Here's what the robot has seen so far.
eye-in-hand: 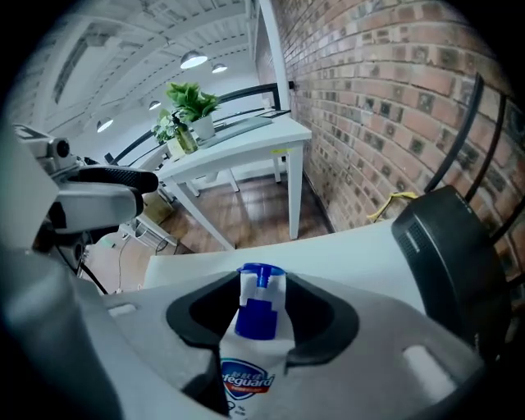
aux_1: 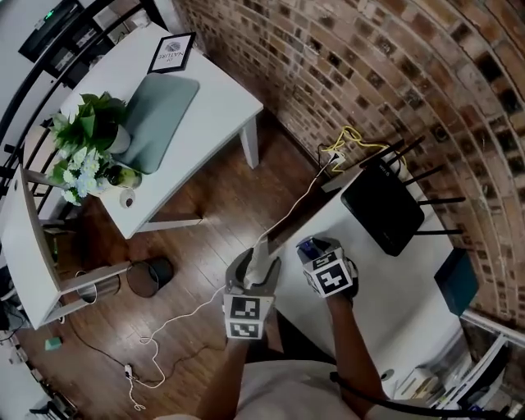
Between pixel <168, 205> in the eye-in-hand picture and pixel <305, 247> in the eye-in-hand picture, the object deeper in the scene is pixel <168, 205> in the eye-in-hand picture.
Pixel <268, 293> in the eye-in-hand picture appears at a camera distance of 10.1 centimetres.
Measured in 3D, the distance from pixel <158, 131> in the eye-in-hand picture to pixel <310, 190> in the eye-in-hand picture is 125.4 centimetres.
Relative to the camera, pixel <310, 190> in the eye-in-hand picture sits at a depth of 121.0 centimetres.
